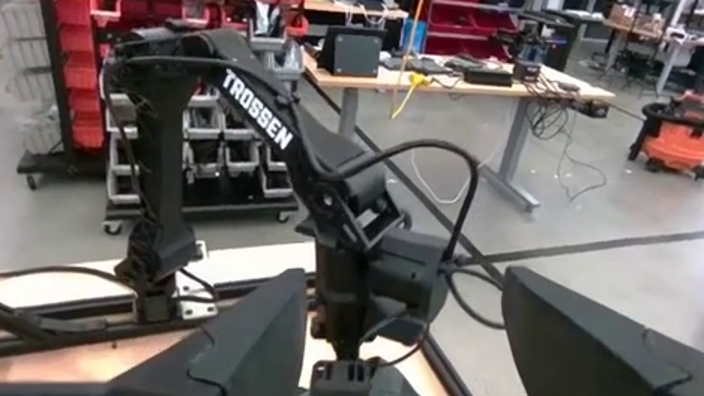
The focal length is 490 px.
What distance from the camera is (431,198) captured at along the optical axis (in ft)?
10.00

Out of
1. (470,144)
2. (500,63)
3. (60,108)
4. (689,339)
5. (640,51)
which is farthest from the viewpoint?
(640,51)

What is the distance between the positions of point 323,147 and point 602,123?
5.13 meters

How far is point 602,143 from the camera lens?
4372 mm

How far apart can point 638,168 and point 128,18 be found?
382.3cm

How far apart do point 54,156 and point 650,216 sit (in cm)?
366.1

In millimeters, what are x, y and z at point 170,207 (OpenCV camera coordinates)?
(-227, 12, 609)

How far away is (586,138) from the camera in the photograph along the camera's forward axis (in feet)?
14.56

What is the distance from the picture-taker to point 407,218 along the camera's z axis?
473 mm

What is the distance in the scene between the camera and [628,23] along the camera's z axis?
5591 millimetres

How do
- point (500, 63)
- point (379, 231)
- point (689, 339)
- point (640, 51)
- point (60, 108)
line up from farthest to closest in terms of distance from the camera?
1. point (640, 51)
2. point (500, 63)
3. point (60, 108)
4. point (689, 339)
5. point (379, 231)

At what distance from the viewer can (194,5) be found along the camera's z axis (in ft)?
6.74

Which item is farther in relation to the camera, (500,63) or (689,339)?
(500,63)

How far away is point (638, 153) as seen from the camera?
4.21m

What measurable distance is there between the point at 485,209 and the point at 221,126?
1671 millimetres

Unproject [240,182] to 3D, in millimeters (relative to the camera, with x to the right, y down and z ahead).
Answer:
(-585, -82, 2570)

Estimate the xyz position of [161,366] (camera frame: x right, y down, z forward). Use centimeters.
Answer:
(-2.5, 2.2, 6.3)

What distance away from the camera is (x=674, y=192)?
3603 millimetres

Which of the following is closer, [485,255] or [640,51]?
[485,255]

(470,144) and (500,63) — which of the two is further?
(470,144)

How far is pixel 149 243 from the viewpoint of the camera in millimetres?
622

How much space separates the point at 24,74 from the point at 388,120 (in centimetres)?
256.5

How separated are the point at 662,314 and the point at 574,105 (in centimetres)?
121.4
